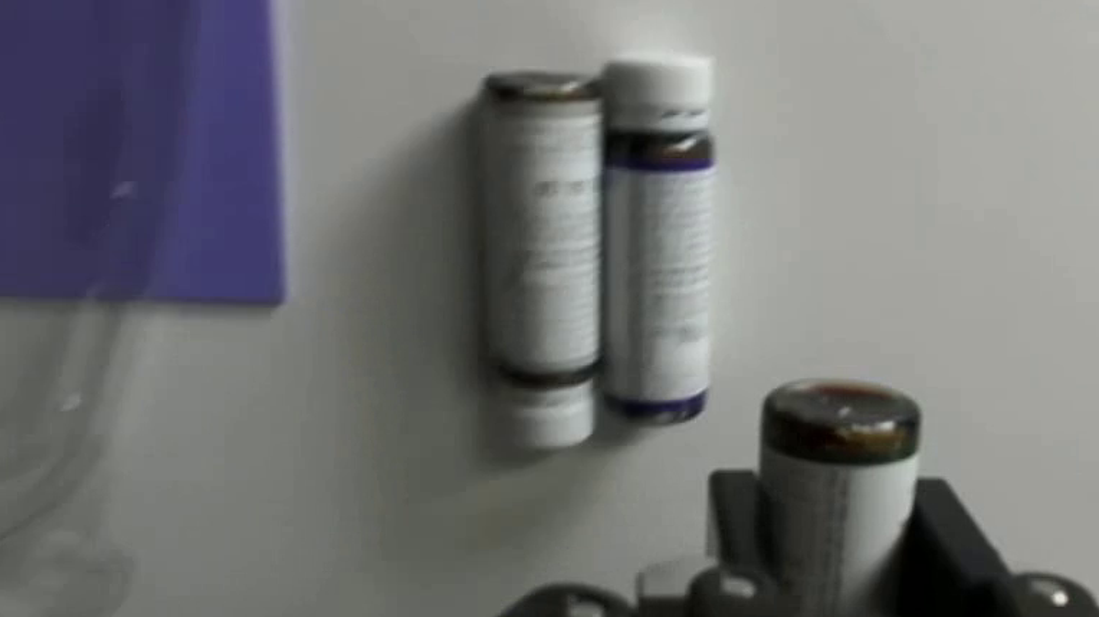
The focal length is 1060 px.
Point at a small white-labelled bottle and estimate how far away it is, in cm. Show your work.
Pixel: (540, 180)
Edge pixels: (542, 72), (542, 448)
Size in pixels = 448 - 72 = 376 px
Physical size ≈ 8.0 cm
Depth = focal length * physical size / size in pixels = 1060 * 8.0 / 376 = 22.6 cm
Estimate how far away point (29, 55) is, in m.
0.20
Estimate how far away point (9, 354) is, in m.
0.22
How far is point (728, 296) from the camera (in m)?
0.25
